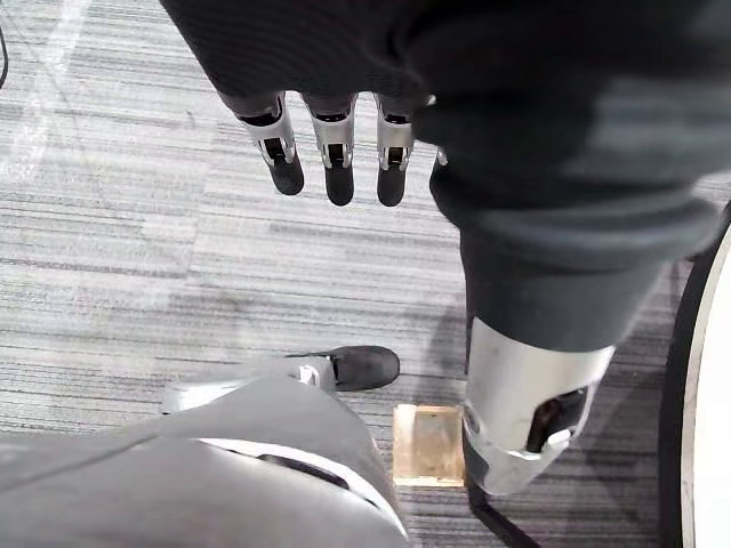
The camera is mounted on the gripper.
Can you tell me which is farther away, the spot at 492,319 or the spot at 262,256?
In terms of distance to the camera, between the spot at 492,319 and the spot at 262,256 the larger belongs to the spot at 262,256.
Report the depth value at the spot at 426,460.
The range from the camera to the spot at 426,460 is 531 mm.
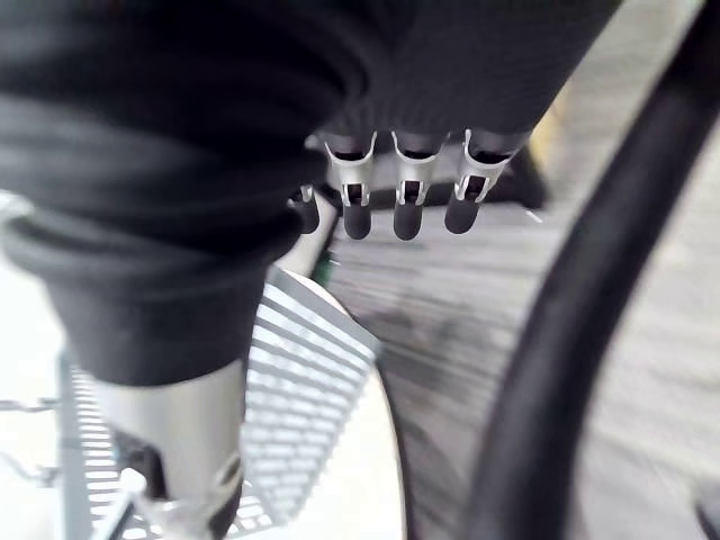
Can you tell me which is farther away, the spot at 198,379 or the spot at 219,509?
In terms of distance to the camera, between the spot at 198,379 and the spot at 219,509 the larger belongs to the spot at 219,509.
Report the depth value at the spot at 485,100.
The range from the camera to the spot at 485,100 is 78 mm.
